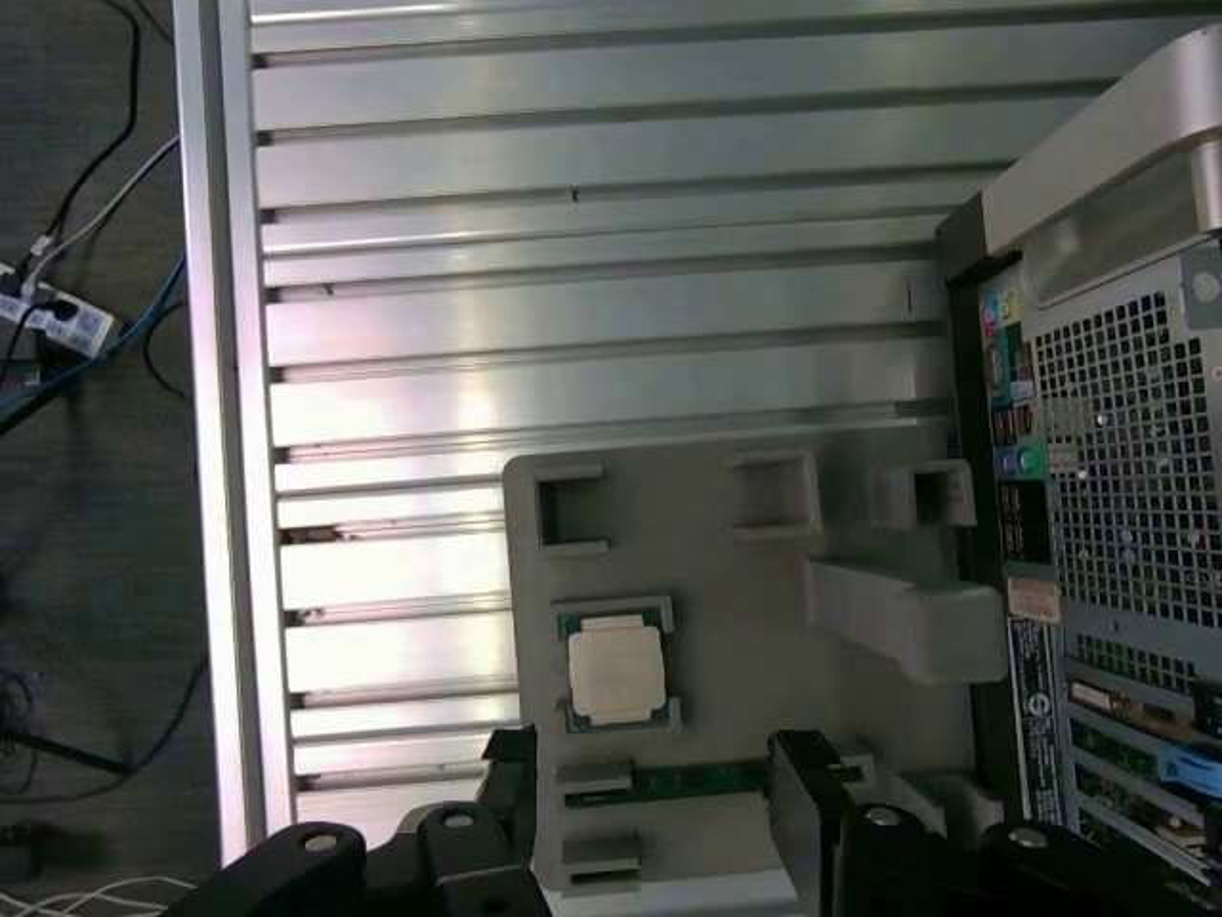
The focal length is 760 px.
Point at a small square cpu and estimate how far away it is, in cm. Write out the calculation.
Pixel: (613, 635)
Endpoints: (614, 601), (621, 726)
Apparent size = sqrt((621 - 614)**2 + (726 - 601)**2) = 125 px
True size ~ 5.7 cm
Depth = focal length * true size / apparent size = 760 * 5.7 / 125 = 34.7 cm
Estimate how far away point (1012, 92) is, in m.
0.383
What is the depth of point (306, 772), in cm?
35.9
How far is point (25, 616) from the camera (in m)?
1.146
